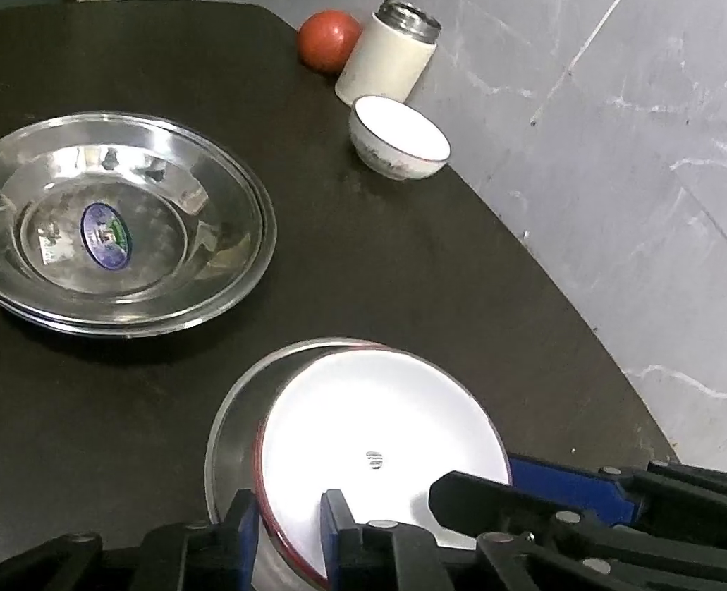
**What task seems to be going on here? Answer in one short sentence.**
The gripper seems to be picking up or placing the red-rimmed white dish at the shiny metal dish beneath it.

**Report the depth value at the small white bowl at 399,137.**
approximately 0.414 m

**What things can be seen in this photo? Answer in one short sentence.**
There are shiny metal dishes, a large white dish with a red rim, a small white bowl, a cream container with a metal neck, a round red object, a dark tabletop, a grey wall and black gripper parts.

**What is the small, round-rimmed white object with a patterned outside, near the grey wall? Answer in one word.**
Bowl

